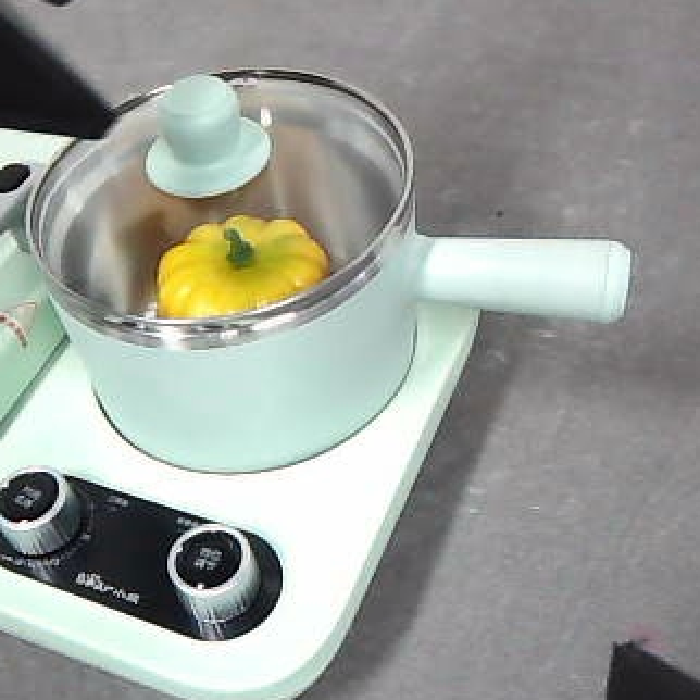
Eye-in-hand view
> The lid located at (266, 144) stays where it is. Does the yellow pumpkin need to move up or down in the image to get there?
up
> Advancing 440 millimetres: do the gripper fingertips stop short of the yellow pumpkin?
no
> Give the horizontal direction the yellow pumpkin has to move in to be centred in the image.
right
